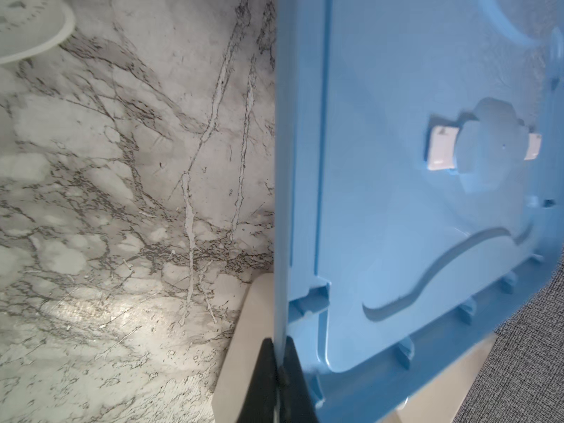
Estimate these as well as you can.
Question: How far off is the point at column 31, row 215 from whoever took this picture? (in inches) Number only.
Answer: 6.4

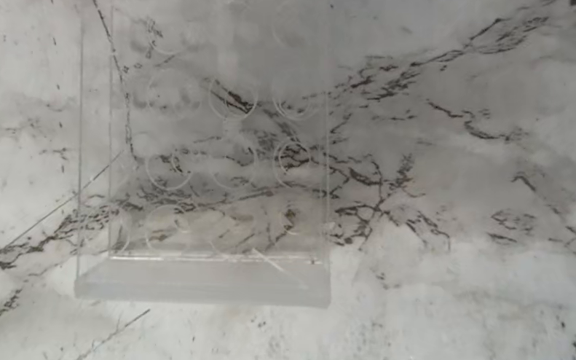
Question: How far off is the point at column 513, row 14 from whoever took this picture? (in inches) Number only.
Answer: 6.9

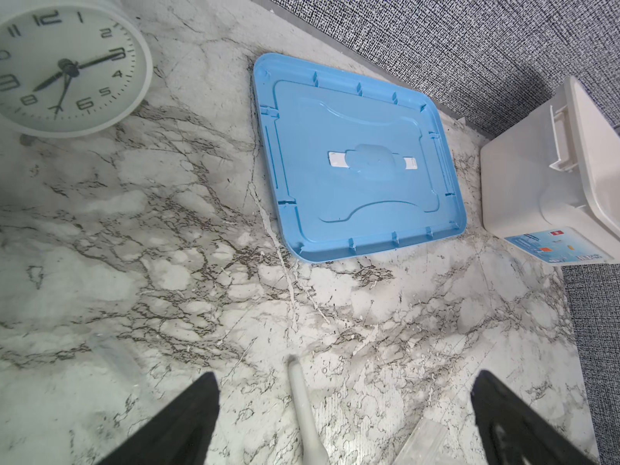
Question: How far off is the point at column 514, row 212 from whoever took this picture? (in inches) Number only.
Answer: 15.9

